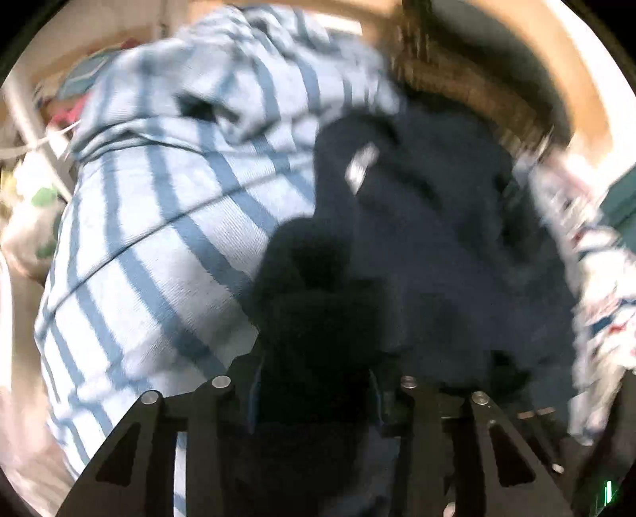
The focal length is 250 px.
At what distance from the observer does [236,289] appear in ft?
0.439

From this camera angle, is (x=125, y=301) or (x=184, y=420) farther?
(x=125, y=301)

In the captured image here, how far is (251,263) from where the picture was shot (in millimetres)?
141

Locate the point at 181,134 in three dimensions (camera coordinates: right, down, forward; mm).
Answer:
(-97, -97, 138)

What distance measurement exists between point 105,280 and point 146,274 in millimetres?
32

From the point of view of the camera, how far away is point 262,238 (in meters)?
0.148

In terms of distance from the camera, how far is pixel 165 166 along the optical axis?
0.459 ft

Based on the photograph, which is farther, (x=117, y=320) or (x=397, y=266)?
(x=397, y=266)

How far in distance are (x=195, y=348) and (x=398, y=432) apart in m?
0.107

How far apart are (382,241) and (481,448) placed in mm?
132

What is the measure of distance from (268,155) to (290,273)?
3.63 inches

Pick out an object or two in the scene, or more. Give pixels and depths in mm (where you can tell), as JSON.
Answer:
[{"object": "small grey neck label", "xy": [361, 169], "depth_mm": 176}, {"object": "dark navy knitted cardigan", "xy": [437, 246], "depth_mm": 170}, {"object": "brown striped knit", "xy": [449, 75]}]

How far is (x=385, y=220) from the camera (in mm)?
162

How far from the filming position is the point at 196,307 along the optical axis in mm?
124

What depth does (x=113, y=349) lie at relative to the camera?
3.93 inches

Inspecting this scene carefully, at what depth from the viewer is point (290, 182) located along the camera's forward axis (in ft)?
0.552

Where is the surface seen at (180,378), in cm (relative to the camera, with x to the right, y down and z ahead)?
(-7.3, 6.0, 10.8)

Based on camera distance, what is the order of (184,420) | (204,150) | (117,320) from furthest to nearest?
1. (204,150)
2. (117,320)
3. (184,420)
